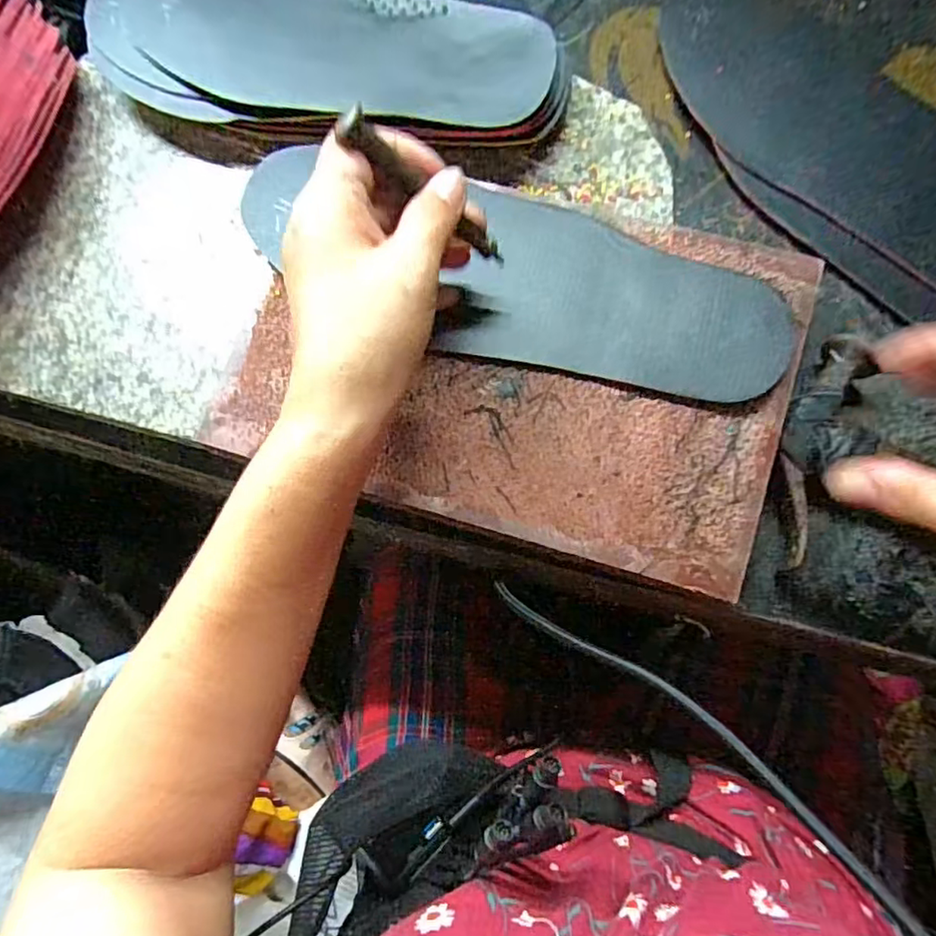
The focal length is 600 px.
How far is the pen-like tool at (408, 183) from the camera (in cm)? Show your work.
Edges: (344, 113), (497, 262)
Physical size across the view ≈ 9.1 cm
Size in the image = √((497 - 344)² + (262 - 113)²) = 214 px
Distance = focal length · physical size / size in the image = 600 · 9.1 / 214 = 25.5 cm
